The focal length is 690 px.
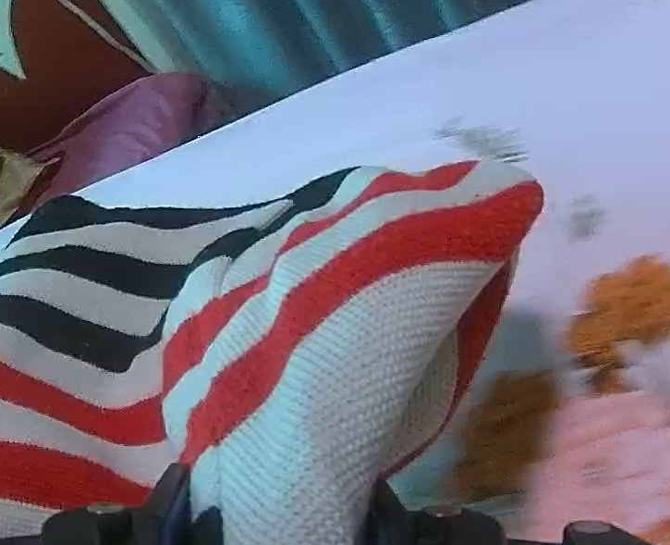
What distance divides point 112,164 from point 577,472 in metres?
1.422

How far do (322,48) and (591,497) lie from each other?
144.5 centimetres

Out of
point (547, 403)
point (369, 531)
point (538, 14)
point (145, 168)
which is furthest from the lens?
point (145, 168)

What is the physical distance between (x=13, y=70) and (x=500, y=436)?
1.778 metres

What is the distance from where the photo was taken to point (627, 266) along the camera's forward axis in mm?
264

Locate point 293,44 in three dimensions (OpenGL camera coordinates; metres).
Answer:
(-0.089, 0.521, -1.521)

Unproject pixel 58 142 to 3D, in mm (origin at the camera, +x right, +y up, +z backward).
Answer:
(-730, 357, -1720)

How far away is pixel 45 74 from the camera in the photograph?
165.1 cm

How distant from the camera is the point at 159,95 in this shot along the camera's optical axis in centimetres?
156.2

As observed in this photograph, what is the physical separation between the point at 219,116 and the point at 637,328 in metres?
1.494

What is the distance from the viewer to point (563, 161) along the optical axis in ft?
1.062

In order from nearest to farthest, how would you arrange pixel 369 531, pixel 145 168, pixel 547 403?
pixel 369 531 → pixel 547 403 → pixel 145 168

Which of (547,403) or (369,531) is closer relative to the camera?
(369,531)

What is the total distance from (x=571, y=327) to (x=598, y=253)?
0.038 m

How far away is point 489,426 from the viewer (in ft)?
0.812

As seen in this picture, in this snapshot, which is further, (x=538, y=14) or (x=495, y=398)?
(x=538, y=14)

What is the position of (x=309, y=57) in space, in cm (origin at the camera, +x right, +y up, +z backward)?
(-5.4, 49.6, -154.4)

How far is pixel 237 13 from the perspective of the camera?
147.3cm

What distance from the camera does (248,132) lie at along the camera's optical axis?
0.513m

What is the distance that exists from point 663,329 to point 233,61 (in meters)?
1.468

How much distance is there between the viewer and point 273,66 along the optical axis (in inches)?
60.75

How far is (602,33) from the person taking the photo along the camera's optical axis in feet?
1.234

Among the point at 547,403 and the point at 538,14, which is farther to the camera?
the point at 538,14
